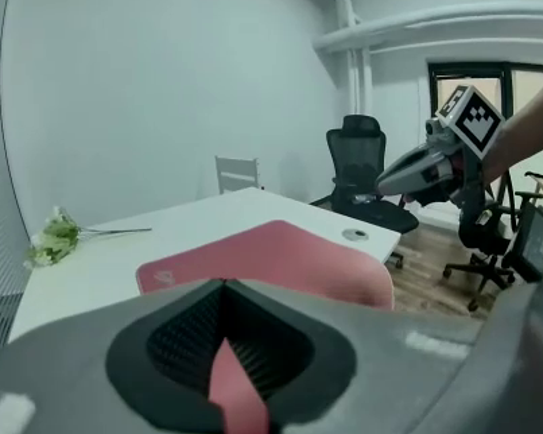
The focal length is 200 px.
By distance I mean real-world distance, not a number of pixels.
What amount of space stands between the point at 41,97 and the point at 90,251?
97.6cm

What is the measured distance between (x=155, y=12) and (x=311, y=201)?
2.396m

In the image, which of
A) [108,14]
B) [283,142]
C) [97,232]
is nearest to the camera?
[97,232]

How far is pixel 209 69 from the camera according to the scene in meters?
1.167

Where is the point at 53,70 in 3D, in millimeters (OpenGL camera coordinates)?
(-1079, 709, -471)

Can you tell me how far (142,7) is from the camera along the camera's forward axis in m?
0.668

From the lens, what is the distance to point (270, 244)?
46.8cm

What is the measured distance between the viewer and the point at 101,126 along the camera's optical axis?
0.792 m

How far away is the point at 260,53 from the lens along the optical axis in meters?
1.429

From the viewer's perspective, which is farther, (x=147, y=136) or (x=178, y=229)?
(x=147, y=136)

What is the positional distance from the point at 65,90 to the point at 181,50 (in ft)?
2.613

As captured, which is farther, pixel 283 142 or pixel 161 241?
pixel 283 142

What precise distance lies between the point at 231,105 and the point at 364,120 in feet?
3.437

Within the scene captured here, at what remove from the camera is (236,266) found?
0.389 meters

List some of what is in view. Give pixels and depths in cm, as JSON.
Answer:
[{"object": "white bench", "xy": [96, 264], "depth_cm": 32.8}]

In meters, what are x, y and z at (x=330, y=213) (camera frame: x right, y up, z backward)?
(0.182, 0.008, -0.642)

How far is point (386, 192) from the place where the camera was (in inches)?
11.26

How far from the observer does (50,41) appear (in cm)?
38.6
